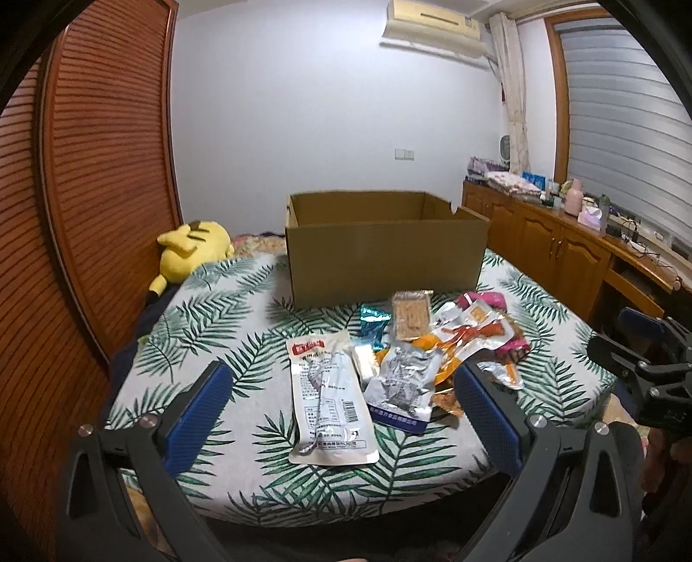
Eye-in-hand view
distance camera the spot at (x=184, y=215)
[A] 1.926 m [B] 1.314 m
A
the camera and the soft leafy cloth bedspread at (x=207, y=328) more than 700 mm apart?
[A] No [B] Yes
A
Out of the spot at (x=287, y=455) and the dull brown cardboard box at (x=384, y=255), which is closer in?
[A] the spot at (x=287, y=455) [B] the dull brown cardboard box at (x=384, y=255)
A
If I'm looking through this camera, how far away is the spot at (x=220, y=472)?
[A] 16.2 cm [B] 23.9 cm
A
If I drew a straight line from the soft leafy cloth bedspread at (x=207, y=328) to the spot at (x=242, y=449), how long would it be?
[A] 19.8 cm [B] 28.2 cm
A
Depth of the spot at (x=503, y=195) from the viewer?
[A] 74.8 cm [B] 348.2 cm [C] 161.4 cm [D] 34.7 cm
C
